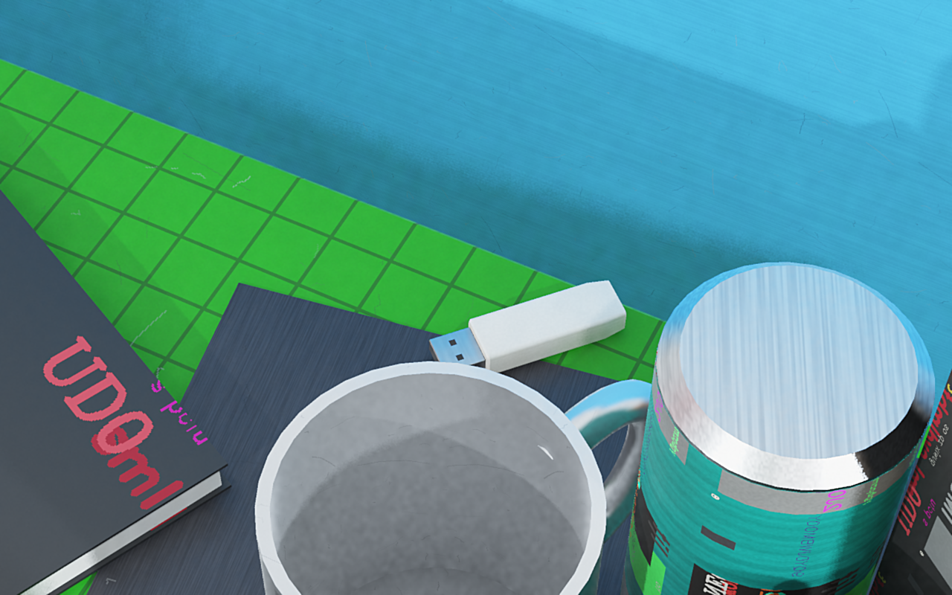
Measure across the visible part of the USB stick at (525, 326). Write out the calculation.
True span ≈ 1.6 cm
Edges: (519, 304), (536, 359)
Span in the image = √((536 - 519)² + (359 - 304)²) = 58 px
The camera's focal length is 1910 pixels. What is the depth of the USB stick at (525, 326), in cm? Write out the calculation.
Depth = focal length × true span / span in the image = 1910 × 1.6 / 58 = 52.7 cm
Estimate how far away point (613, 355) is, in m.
0.527
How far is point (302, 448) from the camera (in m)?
0.408
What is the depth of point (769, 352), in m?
0.362
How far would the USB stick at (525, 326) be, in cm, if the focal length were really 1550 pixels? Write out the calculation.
Depth = focal length × true span / span in the image = 1550 × 1.6 / 58 = 42.8 cm
